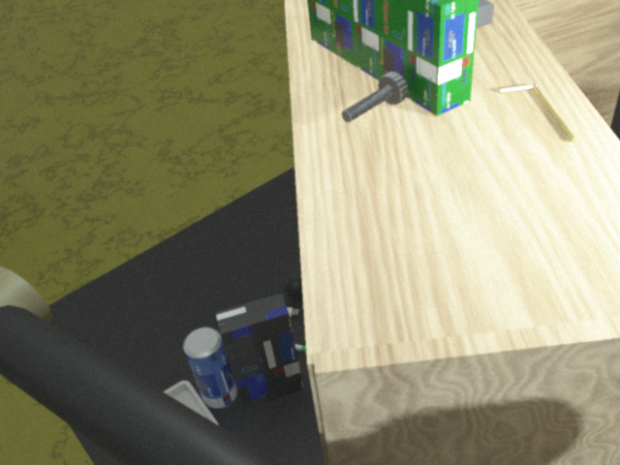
What's the depth of the bolt at pixel (387, 92) in this frame, in cm? Just the number. Answer: 46.5
depth check: the can at pixel (210, 367) vs the hex key at pixel (545, 104), which is farther Answer: can
From where the camera sits, does the box at pixel (261, 350) lie nearer than the spot at (183, 260)? (yes/no) Answer: Yes.
which one closer to camera, the spot at (210, 305) or the spot at (193, 210)? Answer: spot at (210, 305)
